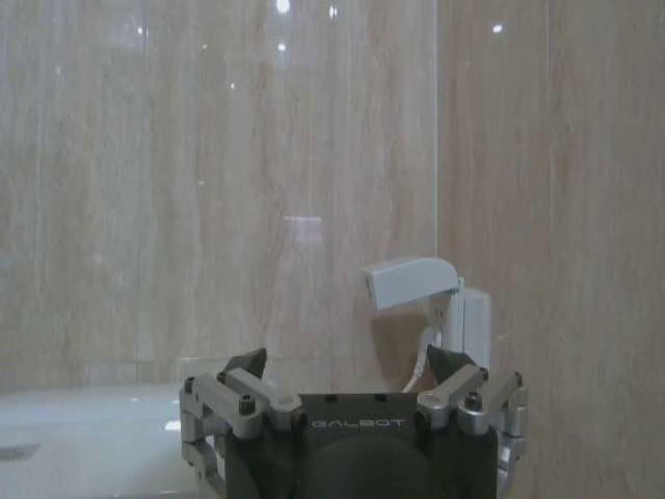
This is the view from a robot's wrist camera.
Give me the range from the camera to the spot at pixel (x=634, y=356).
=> Its depth is about 24.5 cm.
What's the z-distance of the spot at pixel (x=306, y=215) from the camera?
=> That's 49.4 cm.
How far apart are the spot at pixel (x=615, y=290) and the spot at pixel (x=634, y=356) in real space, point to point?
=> Approximately 3.8 cm.
